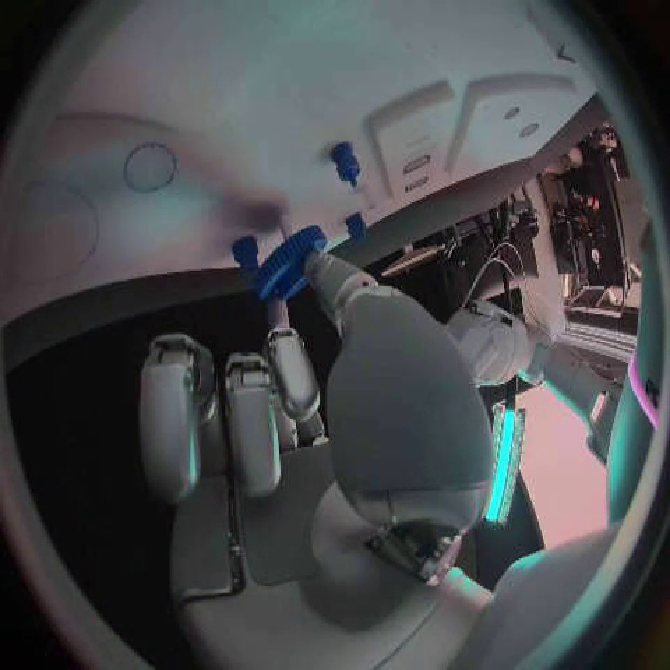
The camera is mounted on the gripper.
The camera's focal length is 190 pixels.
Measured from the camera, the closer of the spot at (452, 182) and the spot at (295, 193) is the spot at (295, 193).
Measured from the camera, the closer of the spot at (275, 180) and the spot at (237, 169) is the spot at (237, 169).
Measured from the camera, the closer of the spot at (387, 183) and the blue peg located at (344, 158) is the blue peg located at (344, 158).
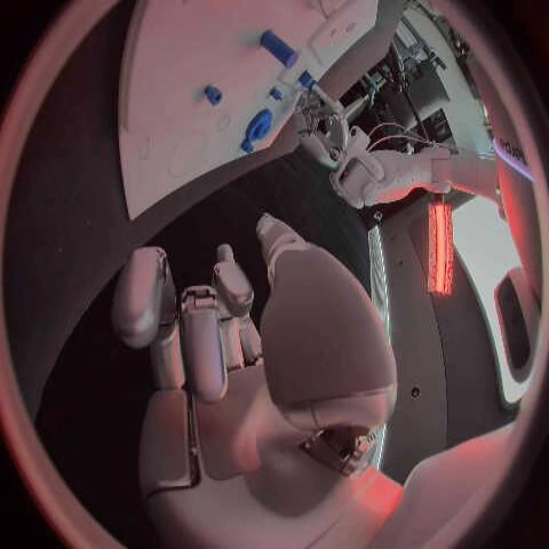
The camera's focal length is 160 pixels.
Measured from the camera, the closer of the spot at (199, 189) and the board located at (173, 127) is the board located at (173, 127).
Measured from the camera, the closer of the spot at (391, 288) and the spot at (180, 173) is the spot at (180, 173).
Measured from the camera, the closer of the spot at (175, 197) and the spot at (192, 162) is the spot at (192, 162).
